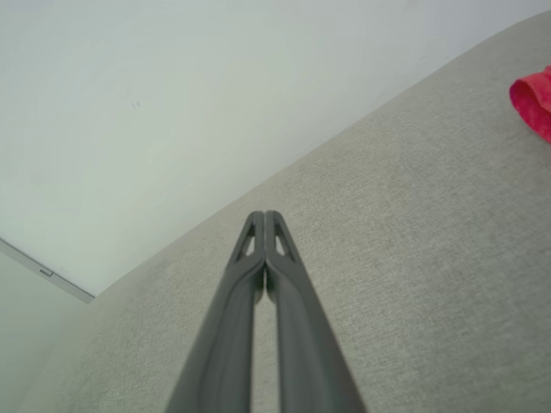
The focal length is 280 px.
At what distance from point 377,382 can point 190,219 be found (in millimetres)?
665

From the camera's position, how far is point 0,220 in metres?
0.772

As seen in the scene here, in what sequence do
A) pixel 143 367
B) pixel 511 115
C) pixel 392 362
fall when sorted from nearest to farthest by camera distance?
1. pixel 392 362
2. pixel 511 115
3. pixel 143 367

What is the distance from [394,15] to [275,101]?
26.1cm

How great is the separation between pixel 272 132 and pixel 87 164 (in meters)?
0.467

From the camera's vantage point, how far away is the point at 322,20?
51.0 cm

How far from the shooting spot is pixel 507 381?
14.1 cm

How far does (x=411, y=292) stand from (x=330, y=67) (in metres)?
0.487

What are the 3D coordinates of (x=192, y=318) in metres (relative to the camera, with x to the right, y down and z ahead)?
(-0.096, 0.128, 0.321)

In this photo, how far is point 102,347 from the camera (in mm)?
413

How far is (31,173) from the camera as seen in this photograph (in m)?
0.685

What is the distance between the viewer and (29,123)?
61.1 cm

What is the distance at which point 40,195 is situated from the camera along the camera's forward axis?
72.4cm

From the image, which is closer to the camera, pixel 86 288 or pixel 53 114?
pixel 53 114

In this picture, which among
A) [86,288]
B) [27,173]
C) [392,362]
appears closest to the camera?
[392,362]

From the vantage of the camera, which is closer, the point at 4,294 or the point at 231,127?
the point at 231,127

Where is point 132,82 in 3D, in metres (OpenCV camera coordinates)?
(-0.298, -0.259, 0.566)

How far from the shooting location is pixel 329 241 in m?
0.272

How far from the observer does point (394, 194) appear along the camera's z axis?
0.873 feet

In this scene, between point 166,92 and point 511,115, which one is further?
point 166,92

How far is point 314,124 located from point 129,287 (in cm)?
50.4

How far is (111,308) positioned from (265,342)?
16.17 inches

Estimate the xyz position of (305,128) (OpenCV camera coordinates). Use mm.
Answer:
(64, -172, 622)
